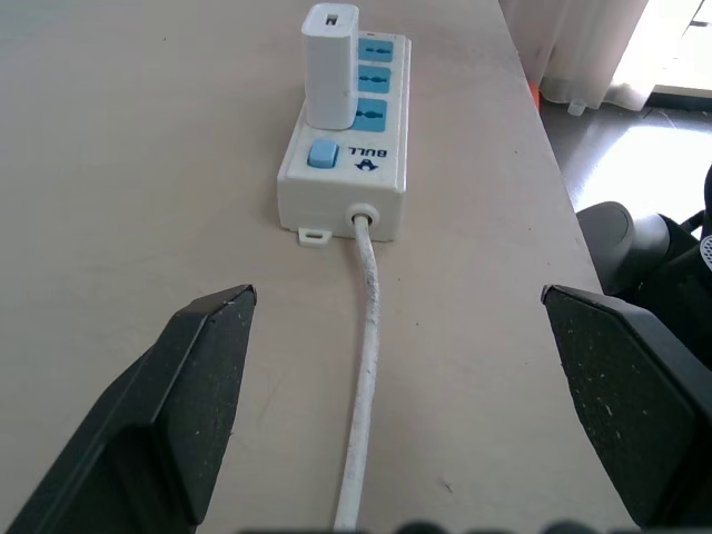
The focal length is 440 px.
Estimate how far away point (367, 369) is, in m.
0.154
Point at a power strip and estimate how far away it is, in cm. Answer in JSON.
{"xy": [339, 175], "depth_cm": 19.0}
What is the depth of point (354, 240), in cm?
20.9
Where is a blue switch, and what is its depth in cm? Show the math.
Position in the image: (325, 149)
Endpoints: (309, 150), (336, 157)
Size in pixels = √((336 − 309)² + (157 − 150)²) = 28 px
Actual size ≈ 1.3 cm
Depth = focal length × actual size / size in pixels = 440 × 1.3 / 28 = 20.4 cm
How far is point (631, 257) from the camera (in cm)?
31.3
